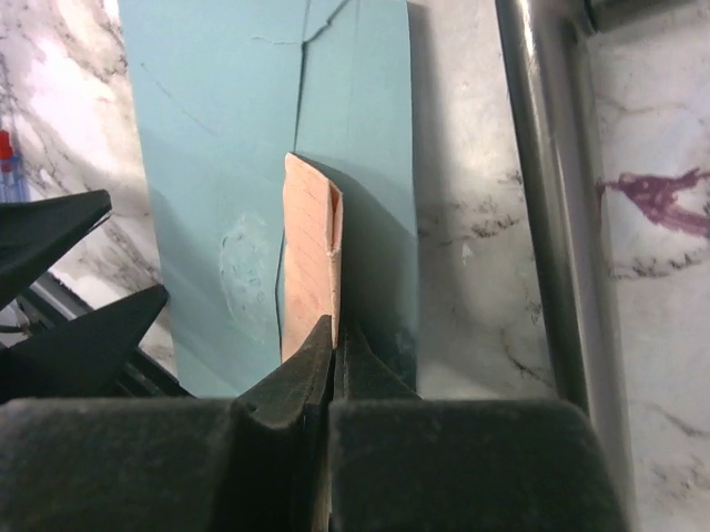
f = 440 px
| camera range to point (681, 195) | 9.4 centimeters |
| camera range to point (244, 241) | 18.1 centimeters |
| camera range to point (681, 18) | 8.3 centimeters |
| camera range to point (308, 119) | 14.0 centimeters |
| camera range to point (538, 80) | 7.8 centimeters |
